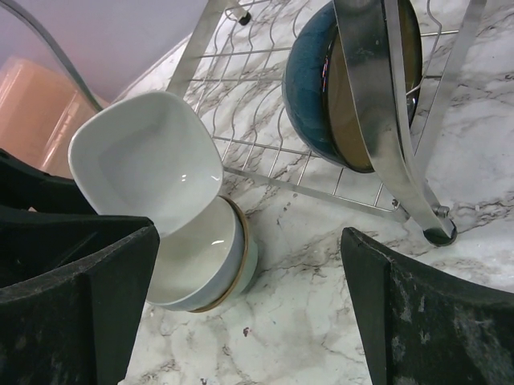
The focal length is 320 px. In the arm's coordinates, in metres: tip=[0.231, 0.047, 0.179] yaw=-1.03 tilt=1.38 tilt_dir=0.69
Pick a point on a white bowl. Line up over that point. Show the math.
White bowl: pixel (143, 158)
Spot straight below the gripper: (373, 284)
Offset right in the image ≈ -0.107 m
Offset up in the image ≈ 0.086 m
Image right, in the arm's axes = (cos(yaw), sin(yaw)) = (cos(-1.03), sin(-1.03)) = (0.515, -0.857)
Image up, in the arm's axes = (-sin(yaw), cos(yaw)) = (0.857, 0.515)
Move = offset right × image right + offset up × image up = -0.107 × (0.515, -0.857) + 0.086 × (0.857, 0.515) = (0.019, 0.136) m
New position = tip + move = (0.231, 0.047) + (0.019, 0.136) = (0.250, 0.183) m
Length of the move = √(0.019² + 0.136²) = 0.137 m
Lined up to begin with (within 0.02 m)? 0.137 ≥ 0.02, so no
